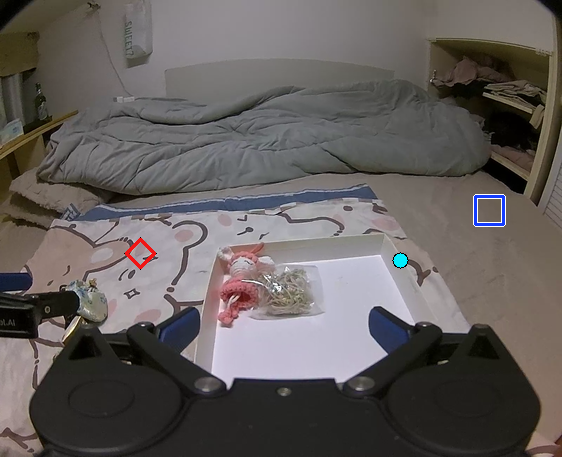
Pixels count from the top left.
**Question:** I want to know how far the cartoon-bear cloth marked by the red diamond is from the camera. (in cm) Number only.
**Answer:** 51.0

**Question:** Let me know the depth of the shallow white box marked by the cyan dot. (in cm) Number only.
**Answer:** 41.3

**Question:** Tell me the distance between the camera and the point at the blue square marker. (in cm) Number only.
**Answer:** 64.6

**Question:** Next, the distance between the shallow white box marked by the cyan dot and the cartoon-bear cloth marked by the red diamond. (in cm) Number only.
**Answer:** 52.2

